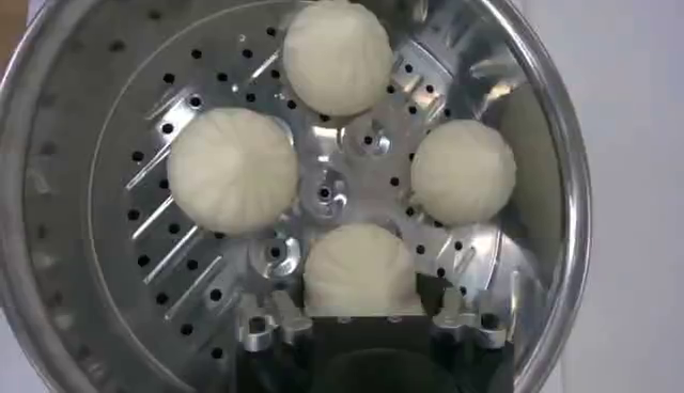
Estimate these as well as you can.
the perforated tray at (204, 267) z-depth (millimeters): 208
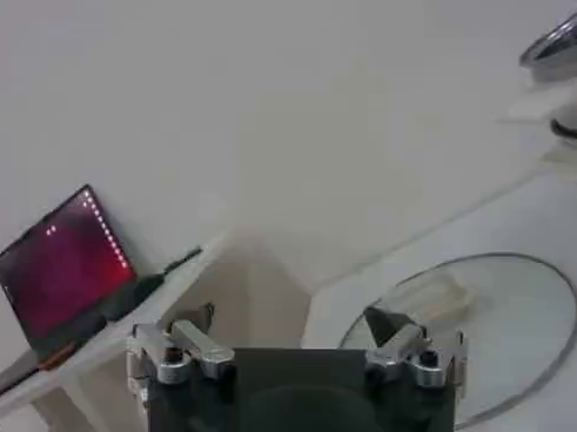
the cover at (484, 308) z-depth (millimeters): 458
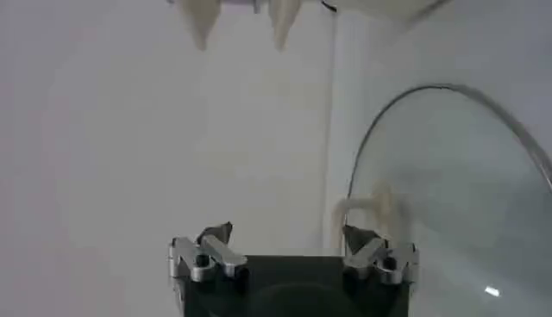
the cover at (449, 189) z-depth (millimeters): 209
